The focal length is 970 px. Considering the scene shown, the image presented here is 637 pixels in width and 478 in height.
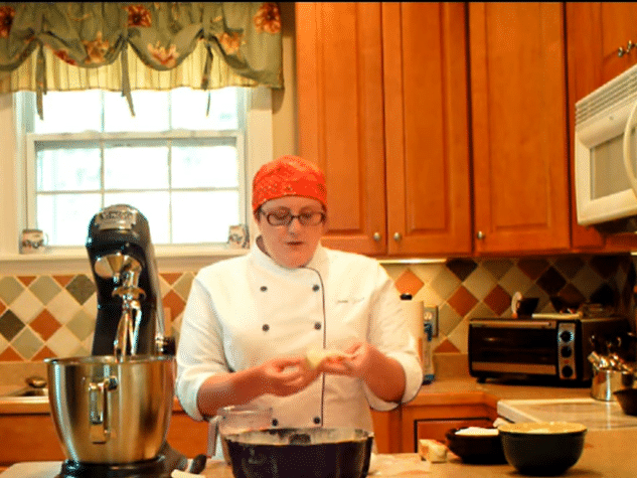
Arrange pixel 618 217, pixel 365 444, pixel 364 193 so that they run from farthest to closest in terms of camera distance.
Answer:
1. pixel 364 193
2. pixel 618 217
3. pixel 365 444

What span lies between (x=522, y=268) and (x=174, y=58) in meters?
1.63

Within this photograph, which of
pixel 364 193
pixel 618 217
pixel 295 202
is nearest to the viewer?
pixel 295 202

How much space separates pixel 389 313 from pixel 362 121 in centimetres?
146

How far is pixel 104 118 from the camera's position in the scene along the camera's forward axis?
3.98 metres

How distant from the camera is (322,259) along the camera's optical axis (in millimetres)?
2313

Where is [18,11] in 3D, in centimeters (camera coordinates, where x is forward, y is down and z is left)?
(379, -90, 119)

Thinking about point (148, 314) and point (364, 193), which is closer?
point (148, 314)

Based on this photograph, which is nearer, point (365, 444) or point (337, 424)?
point (365, 444)

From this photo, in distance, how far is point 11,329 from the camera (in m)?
3.82

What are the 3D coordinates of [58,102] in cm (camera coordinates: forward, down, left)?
(398, -57, 108)

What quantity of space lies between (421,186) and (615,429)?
1.43 meters

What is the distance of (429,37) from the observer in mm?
3621

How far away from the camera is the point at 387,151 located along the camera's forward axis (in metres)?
3.57

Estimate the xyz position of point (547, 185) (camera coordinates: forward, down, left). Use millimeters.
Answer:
(3341, -183, -785)

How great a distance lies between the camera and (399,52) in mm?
3601

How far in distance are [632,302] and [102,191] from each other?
84.6 inches

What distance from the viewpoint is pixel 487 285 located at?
3.95m

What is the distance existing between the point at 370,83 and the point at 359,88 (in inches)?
1.8

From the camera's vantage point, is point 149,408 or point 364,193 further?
point 364,193

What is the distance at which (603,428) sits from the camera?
2.39 m

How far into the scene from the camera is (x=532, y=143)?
11.1ft

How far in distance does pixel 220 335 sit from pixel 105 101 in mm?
2017
